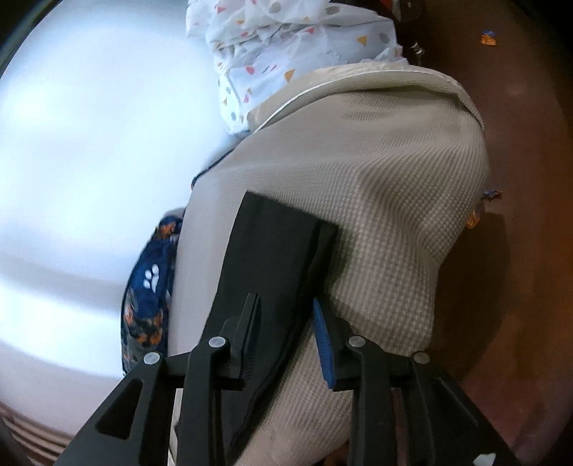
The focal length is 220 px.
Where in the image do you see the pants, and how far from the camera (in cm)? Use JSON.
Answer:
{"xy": [271, 257], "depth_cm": 15.6}

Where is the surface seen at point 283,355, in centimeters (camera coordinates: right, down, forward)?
(-0.1, 6.9, 12.4)

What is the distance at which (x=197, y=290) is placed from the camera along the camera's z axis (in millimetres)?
344

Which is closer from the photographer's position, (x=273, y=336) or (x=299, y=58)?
(x=273, y=336)

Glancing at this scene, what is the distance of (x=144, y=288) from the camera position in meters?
0.560

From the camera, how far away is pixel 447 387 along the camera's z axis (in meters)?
0.047

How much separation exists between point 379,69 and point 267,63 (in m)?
0.331

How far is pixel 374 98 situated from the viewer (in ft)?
0.777

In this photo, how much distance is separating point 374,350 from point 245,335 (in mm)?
52

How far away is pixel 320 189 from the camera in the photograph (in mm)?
148

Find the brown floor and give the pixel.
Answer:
(519, 144)

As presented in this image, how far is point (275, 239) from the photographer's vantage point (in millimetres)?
158

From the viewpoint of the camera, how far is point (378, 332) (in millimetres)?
95

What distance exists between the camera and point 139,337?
1.756 feet

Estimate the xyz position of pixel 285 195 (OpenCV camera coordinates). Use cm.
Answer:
(0.1, -4.0, 17.9)

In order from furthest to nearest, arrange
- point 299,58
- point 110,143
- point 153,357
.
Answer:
point 110,143, point 299,58, point 153,357

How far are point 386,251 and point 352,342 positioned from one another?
0.166 ft

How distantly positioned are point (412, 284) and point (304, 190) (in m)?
0.102

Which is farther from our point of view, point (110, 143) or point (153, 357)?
point (110, 143)
